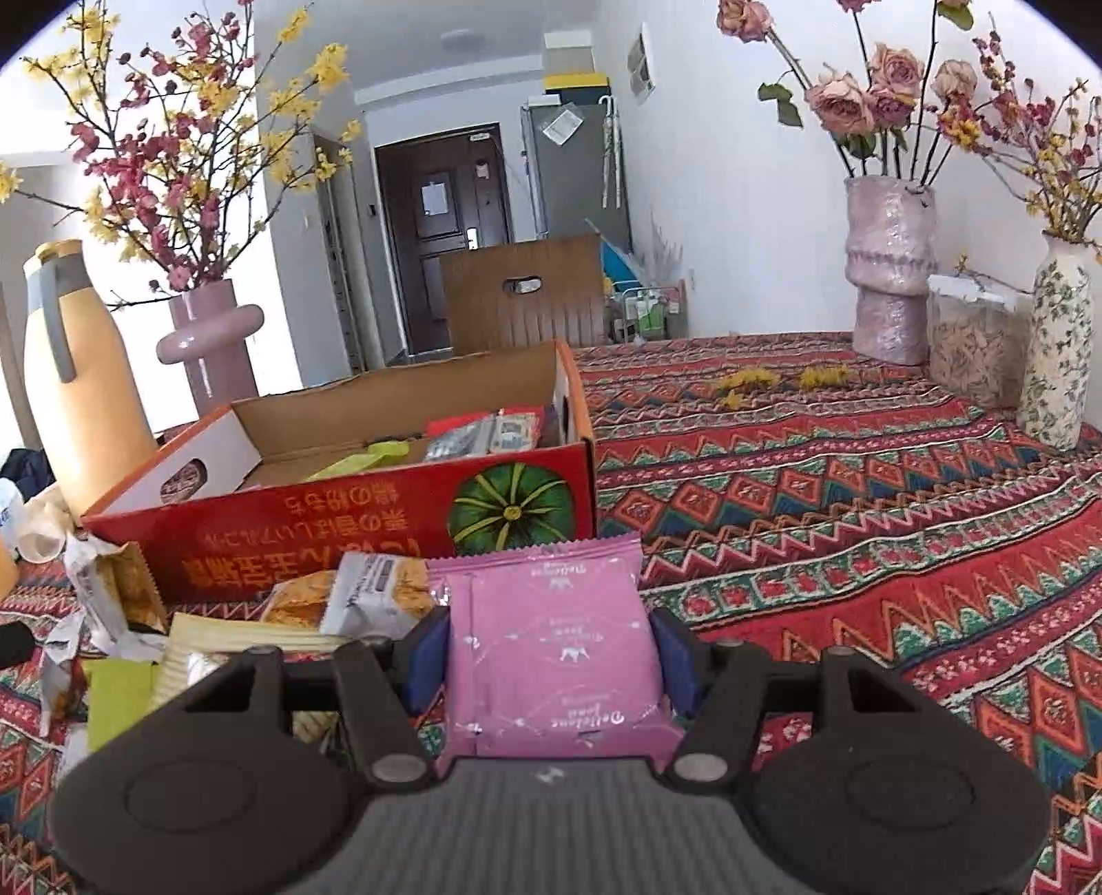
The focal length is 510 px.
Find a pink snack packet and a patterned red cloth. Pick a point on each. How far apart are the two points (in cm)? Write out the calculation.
Pink snack packet: at (552, 648), depth ≈ 12.1 cm
Patterned red cloth: at (827, 496), depth ≈ 28.2 cm
Difference in the image plane ≈ 17.2 cm
Depth difference = 28.2 - 12.1 = 16.1 cm
Straight-line distance = sqrt(difference in the image plane^2 + depth difference^2) = sqrt(17.2^2 + 16.1^2) = 23.6 cm
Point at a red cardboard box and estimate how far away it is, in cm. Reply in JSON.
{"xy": [386, 513], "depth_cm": 22.7}
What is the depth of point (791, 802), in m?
0.047
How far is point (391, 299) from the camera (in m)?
4.180
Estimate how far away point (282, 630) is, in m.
0.181
